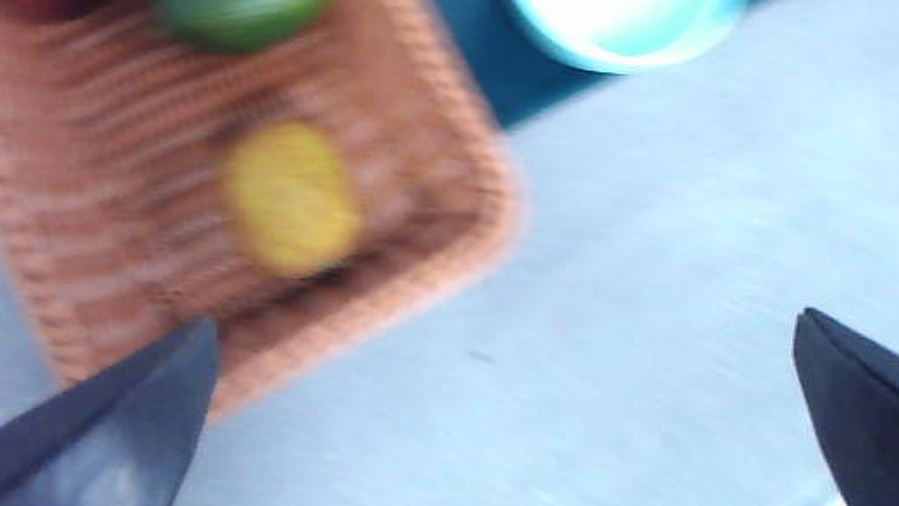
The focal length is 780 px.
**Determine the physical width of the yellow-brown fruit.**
5.2 cm

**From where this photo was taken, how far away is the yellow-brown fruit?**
33.9 cm

